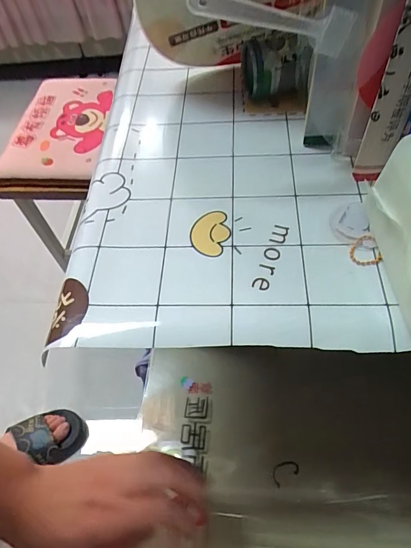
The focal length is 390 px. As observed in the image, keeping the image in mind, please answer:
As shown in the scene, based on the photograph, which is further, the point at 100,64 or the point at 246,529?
the point at 100,64

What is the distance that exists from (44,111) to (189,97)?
24.13 inches

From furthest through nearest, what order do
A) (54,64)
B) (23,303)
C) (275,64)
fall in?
(54,64) → (23,303) → (275,64)

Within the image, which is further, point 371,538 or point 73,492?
point 371,538

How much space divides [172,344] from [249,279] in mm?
67

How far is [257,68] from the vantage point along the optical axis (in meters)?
0.337

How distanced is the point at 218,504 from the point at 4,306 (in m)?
1.090

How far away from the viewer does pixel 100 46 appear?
184.7 cm

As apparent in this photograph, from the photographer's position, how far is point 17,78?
6.175 ft

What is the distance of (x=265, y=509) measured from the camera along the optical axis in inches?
15.66

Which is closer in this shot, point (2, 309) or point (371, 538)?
point (371, 538)

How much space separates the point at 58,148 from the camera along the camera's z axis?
2.582 feet

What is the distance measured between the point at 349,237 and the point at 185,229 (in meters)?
0.135

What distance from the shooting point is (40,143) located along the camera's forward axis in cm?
80.0

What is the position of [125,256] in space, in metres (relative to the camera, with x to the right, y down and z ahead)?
(-0.059, -0.013, 0.287)

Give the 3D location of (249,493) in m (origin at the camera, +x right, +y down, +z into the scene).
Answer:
(0.046, 0.232, 0.403)

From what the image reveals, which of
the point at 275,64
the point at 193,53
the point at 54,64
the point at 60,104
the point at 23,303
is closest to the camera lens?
the point at 275,64

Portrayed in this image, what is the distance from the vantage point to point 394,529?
385 millimetres

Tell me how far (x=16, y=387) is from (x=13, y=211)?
129.6 centimetres

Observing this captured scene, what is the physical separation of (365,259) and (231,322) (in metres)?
0.101

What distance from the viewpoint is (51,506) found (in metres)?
0.303

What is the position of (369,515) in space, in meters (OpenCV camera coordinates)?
(0.169, 0.249, 0.392)

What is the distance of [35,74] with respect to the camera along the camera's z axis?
1.924 metres
